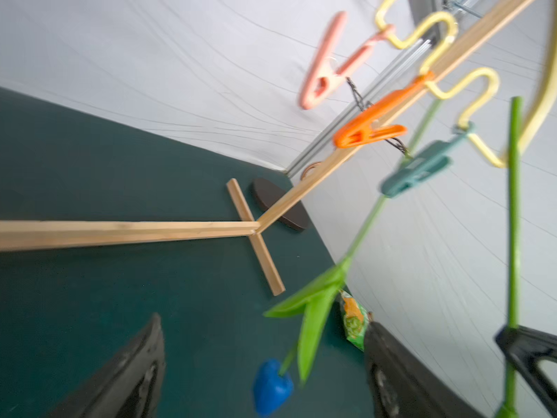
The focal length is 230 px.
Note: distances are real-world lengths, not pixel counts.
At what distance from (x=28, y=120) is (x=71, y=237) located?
0.202 metres

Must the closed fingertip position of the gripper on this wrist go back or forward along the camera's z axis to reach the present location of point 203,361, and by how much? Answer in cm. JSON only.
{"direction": "forward", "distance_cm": 21.5}

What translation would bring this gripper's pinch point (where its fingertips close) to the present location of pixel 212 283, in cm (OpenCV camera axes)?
(-10.5, 6.7, 28.9)

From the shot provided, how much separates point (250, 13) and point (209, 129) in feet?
0.815

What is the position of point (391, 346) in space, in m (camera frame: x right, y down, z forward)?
(0.037, 0.042, 0.081)

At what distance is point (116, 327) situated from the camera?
0.264m

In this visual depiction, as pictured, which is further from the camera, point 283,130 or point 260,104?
point 283,130

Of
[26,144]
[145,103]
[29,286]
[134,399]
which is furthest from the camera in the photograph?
[145,103]

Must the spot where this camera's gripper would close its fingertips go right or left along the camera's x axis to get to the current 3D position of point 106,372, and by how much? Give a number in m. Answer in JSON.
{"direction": "left", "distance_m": 0.044}

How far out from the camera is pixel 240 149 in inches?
26.37

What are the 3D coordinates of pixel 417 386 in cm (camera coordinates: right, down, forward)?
(3.8, 4.5, 6.7)

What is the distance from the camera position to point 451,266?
0.603 meters

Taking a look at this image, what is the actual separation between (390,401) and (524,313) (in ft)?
2.191

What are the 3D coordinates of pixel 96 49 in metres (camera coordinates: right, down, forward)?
(-0.290, -0.237, 0.347)

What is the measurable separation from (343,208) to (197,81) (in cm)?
54.5

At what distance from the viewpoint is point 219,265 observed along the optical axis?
41.7cm

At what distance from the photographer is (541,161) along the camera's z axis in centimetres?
51.5

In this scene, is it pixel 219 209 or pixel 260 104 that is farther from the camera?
pixel 260 104

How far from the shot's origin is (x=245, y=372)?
13.60 inches

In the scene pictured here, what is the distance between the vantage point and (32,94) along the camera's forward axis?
34.7cm

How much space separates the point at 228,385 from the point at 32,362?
21.4cm

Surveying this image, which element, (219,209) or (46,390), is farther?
(219,209)

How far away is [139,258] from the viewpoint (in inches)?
12.71

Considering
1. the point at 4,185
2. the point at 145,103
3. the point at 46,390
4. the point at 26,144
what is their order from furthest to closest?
the point at 145,103 > the point at 26,144 > the point at 4,185 > the point at 46,390

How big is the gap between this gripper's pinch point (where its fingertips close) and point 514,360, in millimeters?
164

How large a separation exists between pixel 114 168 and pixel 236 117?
0.308 m

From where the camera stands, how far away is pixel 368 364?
0.097m
